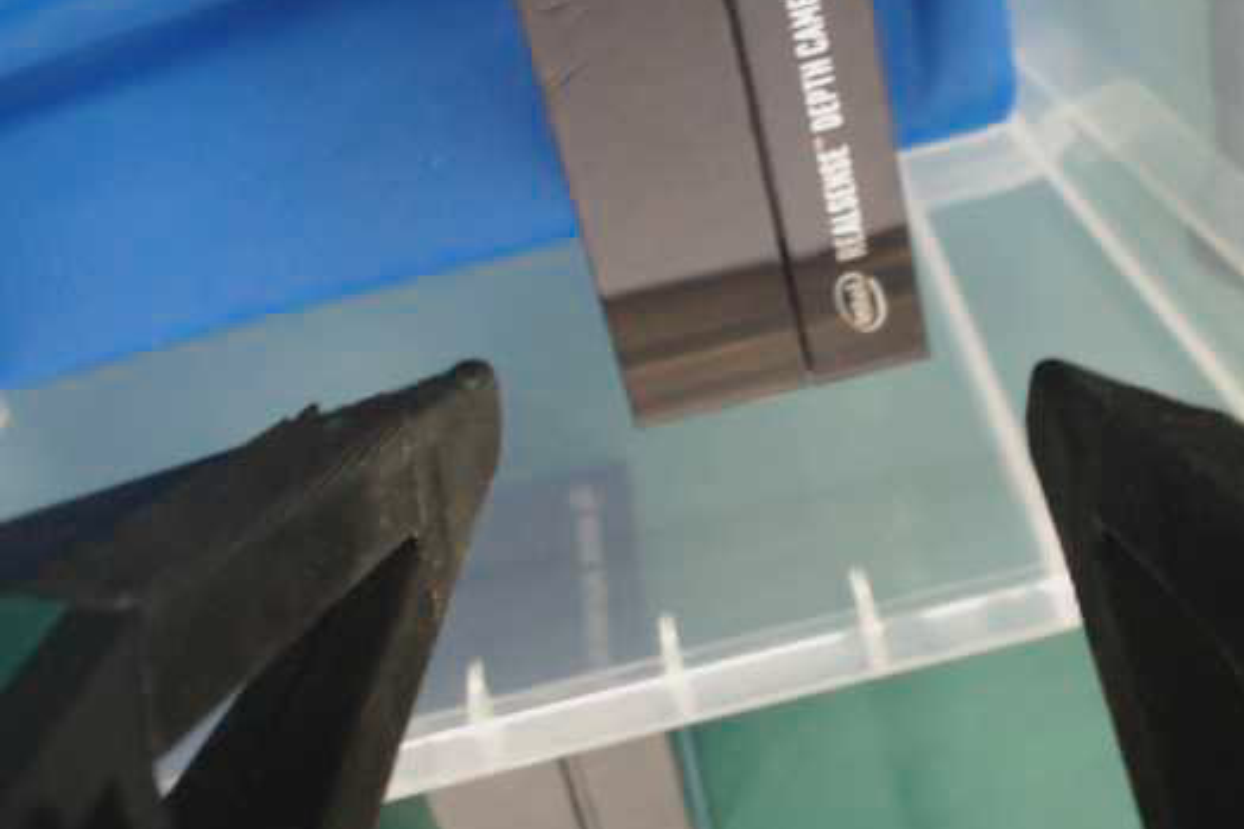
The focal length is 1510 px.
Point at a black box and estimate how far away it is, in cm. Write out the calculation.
Pixel: (715, 67)
Edges: (543, 105), (871, 26)
Size in the image = sqrt((871 - 543)^2 + (105 - 26)^2) = 337 px
True size ≈ 5.1 cm
Depth = focal length * true size / size in the image = 1510 * 5.1 / 337 = 22.9 cm
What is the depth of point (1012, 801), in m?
0.476
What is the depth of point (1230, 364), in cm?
24.6
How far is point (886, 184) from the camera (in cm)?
24.2
